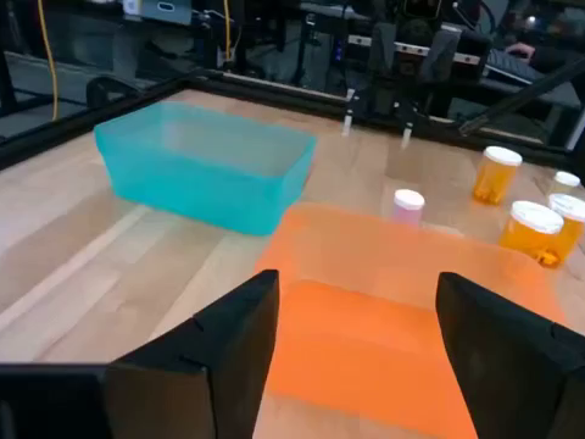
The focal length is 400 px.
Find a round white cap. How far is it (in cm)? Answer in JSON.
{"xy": [503, 156], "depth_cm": 49.4}
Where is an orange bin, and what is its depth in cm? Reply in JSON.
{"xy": [360, 360], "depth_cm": 21.3}
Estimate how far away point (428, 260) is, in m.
0.310
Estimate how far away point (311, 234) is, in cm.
31.4
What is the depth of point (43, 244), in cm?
31.7
